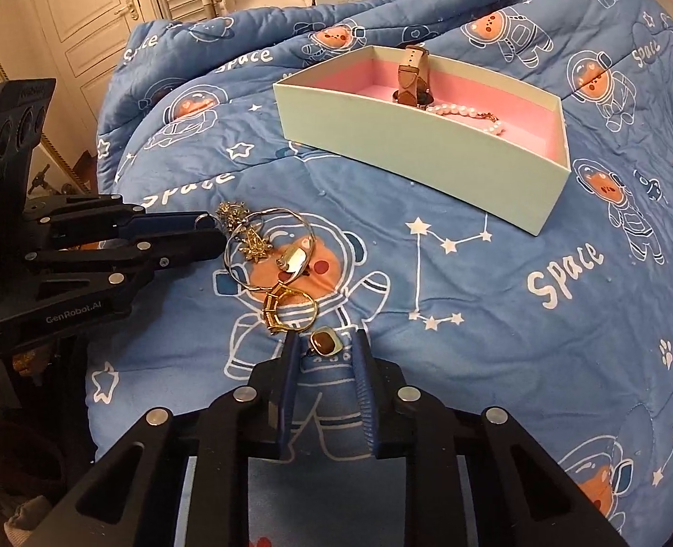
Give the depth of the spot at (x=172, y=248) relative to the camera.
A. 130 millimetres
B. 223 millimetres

A.

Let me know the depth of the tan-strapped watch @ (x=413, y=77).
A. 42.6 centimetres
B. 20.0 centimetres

B.

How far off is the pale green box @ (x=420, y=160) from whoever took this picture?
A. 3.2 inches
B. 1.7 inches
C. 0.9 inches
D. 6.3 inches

D.

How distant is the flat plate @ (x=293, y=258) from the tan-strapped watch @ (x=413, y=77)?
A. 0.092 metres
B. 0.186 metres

B.

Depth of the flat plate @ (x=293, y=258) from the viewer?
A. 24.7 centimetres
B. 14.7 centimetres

B.

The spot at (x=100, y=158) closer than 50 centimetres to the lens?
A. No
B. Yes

B.

